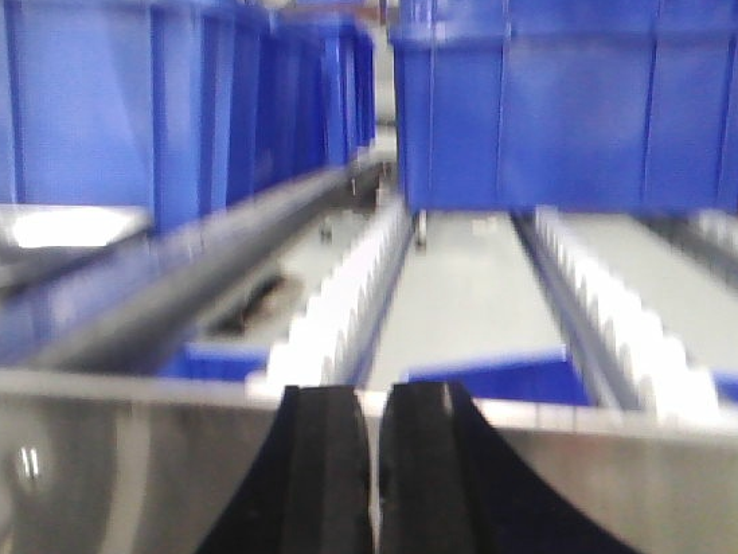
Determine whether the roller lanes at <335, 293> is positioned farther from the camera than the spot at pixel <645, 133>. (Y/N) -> N.
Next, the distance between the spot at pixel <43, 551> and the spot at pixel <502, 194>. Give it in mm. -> 539 millimeters.
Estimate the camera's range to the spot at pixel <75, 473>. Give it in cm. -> 17.6 centimeters.
